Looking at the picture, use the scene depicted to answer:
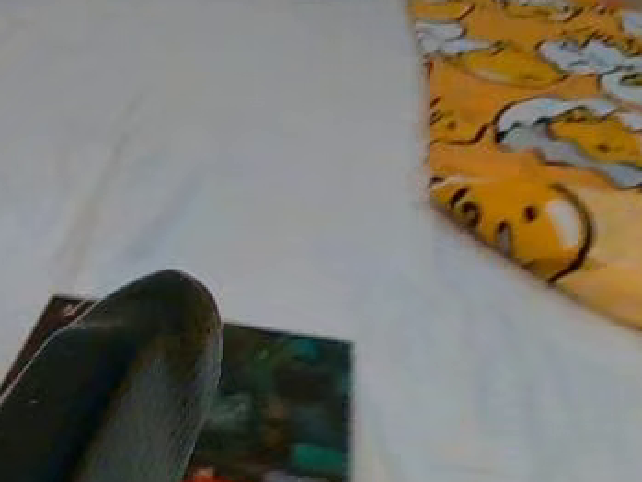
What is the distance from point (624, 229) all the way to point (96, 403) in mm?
432

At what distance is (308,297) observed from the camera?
410 mm

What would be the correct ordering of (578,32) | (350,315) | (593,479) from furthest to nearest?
(578,32), (350,315), (593,479)

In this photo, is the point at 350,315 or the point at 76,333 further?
the point at 350,315

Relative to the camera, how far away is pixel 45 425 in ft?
0.217

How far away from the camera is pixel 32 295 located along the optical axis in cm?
39.4

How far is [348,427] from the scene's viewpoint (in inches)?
12.51

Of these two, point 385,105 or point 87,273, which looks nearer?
point 87,273

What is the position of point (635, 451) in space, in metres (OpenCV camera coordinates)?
(0.142, 0.095, 0.326)

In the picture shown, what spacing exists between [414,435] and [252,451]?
7.2 centimetres

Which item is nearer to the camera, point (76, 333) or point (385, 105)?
point (76, 333)

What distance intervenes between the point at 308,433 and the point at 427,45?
0.635 meters

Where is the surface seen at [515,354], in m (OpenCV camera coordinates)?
(0.101, 0.059, 0.382)

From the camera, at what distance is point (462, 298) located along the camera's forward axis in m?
0.423

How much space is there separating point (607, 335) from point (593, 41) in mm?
651

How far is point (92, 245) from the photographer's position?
442 millimetres

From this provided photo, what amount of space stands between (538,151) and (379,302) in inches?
9.48

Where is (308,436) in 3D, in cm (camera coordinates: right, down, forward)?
(-0.5, 8.0, 31.0)

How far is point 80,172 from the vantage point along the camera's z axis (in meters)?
0.521

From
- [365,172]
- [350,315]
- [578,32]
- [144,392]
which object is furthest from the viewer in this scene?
[578,32]

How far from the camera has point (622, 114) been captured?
2.290 ft

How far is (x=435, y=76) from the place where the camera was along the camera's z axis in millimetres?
746

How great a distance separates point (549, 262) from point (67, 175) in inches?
12.53
